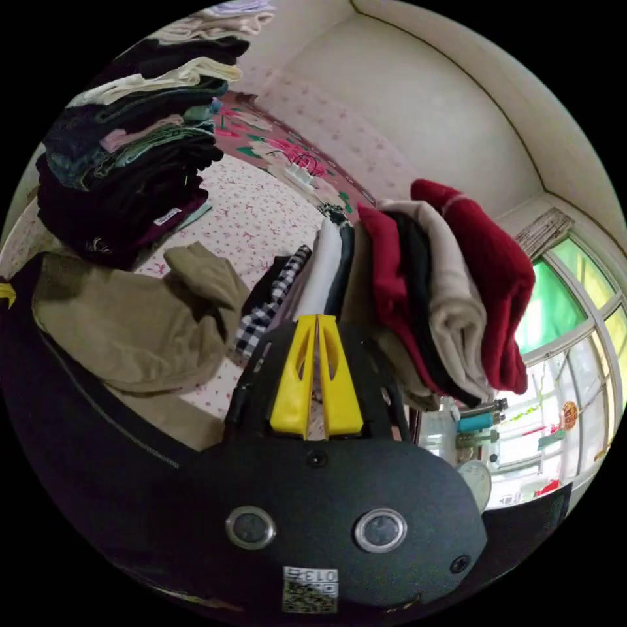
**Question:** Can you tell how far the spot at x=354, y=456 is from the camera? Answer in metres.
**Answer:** Roughly 0.045 m.

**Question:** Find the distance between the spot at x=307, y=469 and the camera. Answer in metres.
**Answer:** Roughly 0.042 m.

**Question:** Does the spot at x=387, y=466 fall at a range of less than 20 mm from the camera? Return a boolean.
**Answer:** False

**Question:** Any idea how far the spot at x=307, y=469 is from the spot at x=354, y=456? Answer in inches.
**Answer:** Roughly 0.6 in.

